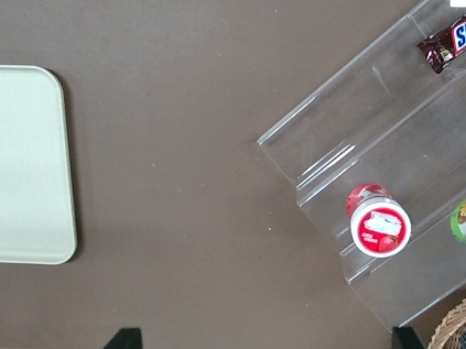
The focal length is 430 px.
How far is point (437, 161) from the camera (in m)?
0.54
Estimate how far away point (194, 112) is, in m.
0.54
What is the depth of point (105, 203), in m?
0.57
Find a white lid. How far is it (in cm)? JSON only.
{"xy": [380, 225], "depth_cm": 38.9}
